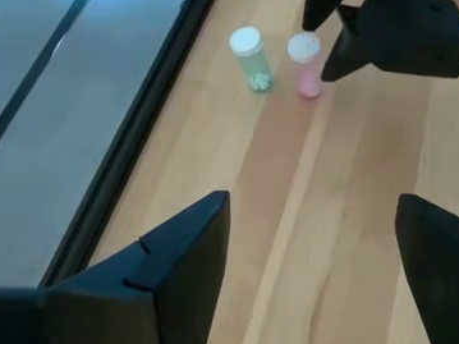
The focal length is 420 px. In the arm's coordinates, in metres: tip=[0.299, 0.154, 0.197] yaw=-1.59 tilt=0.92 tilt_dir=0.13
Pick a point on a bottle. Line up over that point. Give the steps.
Bottle: at (246, 39)
Where the gripper would land: (351, 325)
Gap right in the image ≈ -0.064 m
Gap up in the image ≈ 0.211 m
Image right, in the arm's axes = (cos(yaw), sin(yaw)) = (cos(-1.59), sin(-1.59)) = (-0.019, -1.000)
Image up, in the arm's axes = (-sin(yaw), cos(yaw)) = (1.000, -0.019)
Move = gap right × image right + gap up × image up = -0.064 × (-0.019, -1.000) + 0.211 × (1.000, -0.019) = (0.212, 0.060) m
Goal = tip + move = (0.299, 0.154) + (0.212, 0.060) = (0.511, 0.214) m
Length of the move = √(0.212² + 0.060²) = 0.220 m
Lined up to begin with (within 0.02 m)? 0.220 ≥ 0.02, so no
